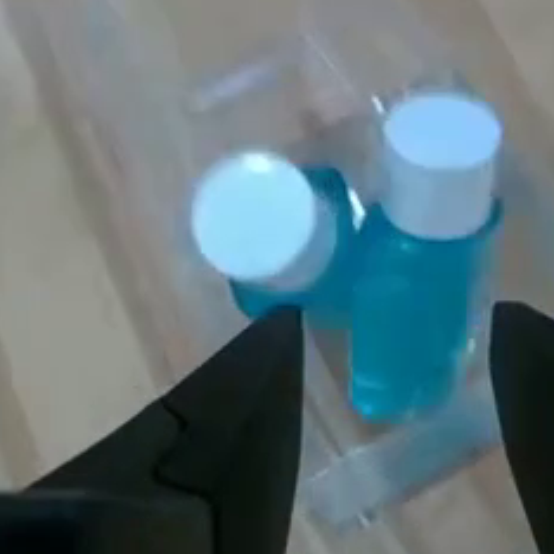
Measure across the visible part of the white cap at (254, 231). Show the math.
Actual size ≈ 2.2 cm
Opposite edges: (217, 269), (307, 178)
Apparent size = sqrt((307 - 217)^2 + (269 - 178)^2) = 128 px
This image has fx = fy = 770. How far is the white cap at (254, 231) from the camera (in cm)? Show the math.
Depth = focal length * actual size / apparent size = 770 * 2.2 / 128 = 13.2 cm
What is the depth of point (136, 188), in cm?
23.1
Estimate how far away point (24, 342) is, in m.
0.223
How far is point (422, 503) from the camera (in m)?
0.211
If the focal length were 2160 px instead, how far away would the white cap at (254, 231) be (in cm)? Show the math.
Depth = focal length * actual size / apparent size = 2160 * 2.2 / 128 = 37.1 cm
